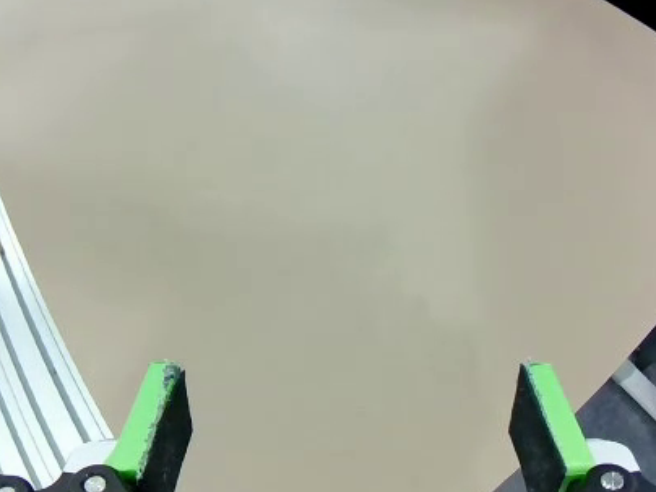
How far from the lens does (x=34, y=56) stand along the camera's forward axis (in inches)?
20.54

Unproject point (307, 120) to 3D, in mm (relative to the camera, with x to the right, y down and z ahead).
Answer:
(-16, -96, 441)

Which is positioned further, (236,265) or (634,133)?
(634,133)

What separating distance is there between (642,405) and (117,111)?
1219mm

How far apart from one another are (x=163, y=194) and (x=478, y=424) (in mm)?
262

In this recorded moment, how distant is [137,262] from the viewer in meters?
0.37

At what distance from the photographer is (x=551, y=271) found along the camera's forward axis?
355mm

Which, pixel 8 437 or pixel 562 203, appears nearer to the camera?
pixel 562 203

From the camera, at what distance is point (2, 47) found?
1.766 feet

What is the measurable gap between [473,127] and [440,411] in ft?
0.73

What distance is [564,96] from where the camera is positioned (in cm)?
44.9

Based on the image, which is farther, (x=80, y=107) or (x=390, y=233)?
(x=80, y=107)

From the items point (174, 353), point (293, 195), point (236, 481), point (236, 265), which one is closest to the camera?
point (236, 481)

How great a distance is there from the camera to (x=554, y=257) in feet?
1.18

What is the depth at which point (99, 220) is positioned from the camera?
0.39m

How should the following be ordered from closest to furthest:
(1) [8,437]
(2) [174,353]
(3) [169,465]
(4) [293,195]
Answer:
(3) [169,465]
(2) [174,353]
(4) [293,195]
(1) [8,437]

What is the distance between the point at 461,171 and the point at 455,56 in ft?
0.45

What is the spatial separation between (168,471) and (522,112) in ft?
1.33

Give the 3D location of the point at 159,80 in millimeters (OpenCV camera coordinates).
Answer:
(-146, -143, 481)

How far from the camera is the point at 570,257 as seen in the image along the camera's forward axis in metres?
0.36

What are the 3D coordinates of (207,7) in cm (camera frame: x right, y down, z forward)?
(-12.2, -23.9, 54.5)

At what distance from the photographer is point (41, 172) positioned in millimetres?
425

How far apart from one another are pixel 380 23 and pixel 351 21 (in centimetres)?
2.7
